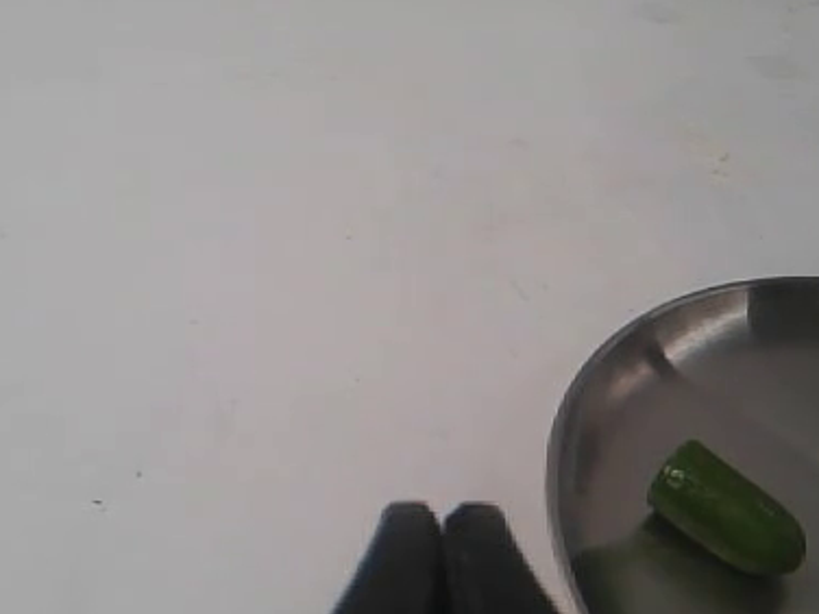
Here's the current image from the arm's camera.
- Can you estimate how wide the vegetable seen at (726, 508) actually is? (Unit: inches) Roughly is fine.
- 1 inch
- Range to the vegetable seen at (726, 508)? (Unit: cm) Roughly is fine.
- 31 centimeters
